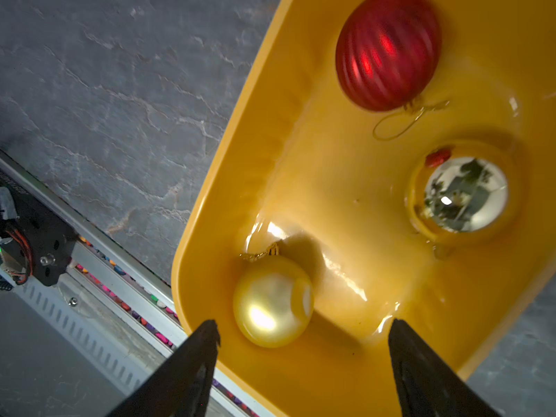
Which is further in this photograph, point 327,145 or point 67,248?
point 67,248

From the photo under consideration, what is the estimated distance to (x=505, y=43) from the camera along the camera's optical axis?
0.373ft

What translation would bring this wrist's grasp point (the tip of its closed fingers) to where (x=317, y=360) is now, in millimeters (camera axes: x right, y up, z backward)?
(21, -61, -85)

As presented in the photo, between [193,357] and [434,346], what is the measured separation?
147mm

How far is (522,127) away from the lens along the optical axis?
0.13 meters

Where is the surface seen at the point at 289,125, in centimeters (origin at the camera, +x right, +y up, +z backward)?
(1.0, 5.9, -17.7)

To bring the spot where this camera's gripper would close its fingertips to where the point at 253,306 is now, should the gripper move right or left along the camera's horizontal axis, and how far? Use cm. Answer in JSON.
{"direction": "left", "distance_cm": 2.6}

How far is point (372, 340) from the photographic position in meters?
0.18

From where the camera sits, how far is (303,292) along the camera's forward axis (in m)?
0.16

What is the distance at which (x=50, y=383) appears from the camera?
12.47 inches

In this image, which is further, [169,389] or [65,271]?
[65,271]

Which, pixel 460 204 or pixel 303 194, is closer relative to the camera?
pixel 460 204

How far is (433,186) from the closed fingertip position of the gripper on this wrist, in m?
0.10

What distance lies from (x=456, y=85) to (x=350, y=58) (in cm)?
8.1

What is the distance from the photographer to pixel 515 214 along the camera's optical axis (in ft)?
0.39

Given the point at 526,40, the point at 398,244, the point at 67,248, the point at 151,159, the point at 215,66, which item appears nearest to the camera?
the point at 526,40

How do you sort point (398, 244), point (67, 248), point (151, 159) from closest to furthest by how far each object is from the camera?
point (398, 244)
point (151, 159)
point (67, 248)

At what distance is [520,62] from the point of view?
116 millimetres

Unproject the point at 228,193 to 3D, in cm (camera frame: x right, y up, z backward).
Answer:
(-3.2, 1.0, -16.0)

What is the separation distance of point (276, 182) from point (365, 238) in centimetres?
8.2

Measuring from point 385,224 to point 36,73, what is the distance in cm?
36.3

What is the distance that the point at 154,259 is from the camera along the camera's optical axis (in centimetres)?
24.3

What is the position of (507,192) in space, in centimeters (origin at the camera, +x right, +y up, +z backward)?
(11.9, 0.8, -10.9)

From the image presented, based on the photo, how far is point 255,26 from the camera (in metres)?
0.18

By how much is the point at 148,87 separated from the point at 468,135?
0.26 meters

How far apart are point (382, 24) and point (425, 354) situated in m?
0.13

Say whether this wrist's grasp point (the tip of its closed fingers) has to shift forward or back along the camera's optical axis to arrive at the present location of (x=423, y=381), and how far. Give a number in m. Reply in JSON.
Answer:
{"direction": "back", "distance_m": 0.027}
